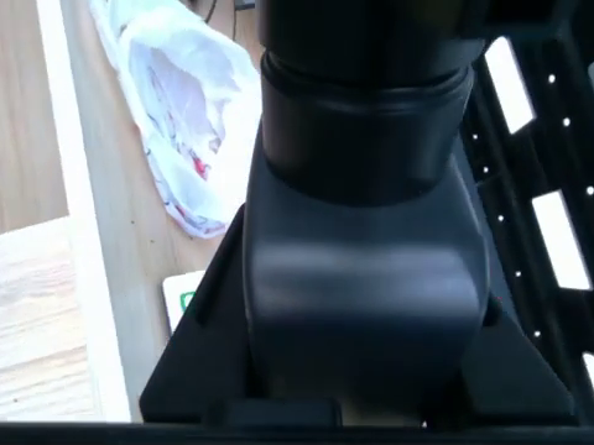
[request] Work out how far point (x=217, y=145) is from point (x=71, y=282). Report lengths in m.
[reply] Approximately 0.400 m
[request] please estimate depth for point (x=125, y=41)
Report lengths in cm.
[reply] Approximately 39.9 cm
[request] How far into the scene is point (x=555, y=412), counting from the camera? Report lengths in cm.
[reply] Approximately 6.6 cm
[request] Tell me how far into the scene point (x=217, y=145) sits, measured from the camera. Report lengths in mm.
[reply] Approximately 641 mm
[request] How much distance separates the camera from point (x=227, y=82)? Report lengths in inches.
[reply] Approximately 24.6 in
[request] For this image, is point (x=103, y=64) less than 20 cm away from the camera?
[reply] Nope
